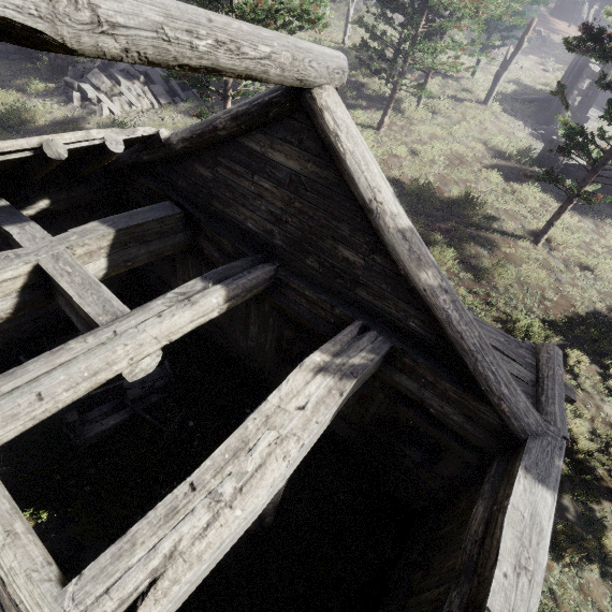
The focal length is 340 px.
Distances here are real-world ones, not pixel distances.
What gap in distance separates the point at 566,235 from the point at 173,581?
18640 millimetres

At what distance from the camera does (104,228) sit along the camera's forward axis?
5196 mm

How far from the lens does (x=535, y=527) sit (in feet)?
10.7

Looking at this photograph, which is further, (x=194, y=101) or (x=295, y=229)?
(x=194, y=101)

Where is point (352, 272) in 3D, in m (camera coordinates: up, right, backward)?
(0.48, 0.65, -4.85)

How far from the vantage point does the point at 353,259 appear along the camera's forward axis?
475 cm

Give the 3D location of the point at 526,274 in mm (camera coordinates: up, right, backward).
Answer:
(1222, 8468, -13389)

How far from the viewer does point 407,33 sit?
17529 millimetres

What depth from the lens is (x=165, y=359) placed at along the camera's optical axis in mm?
8296

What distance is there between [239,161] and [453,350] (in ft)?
13.3

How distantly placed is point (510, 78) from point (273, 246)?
3950 centimetres

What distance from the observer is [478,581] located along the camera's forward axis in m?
3.07

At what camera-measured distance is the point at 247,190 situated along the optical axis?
5371 millimetres

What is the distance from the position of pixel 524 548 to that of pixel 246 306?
530cm

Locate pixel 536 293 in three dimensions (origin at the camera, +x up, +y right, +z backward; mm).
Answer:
(458, 8448, -12805)

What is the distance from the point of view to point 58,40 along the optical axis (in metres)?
2.13

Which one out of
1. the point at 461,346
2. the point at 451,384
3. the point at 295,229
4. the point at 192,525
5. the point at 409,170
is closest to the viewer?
the point at 192,525

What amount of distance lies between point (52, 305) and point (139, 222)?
4.32 meters

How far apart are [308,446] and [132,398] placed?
18.7ft

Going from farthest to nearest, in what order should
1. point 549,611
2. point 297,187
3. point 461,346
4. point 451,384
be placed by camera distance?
point 549,611
point 297,187
point 451,384
point 461,346

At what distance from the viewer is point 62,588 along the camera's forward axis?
2.34 m

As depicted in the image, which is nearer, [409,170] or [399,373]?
[399,373]

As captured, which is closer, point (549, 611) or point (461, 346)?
point (461, 346)
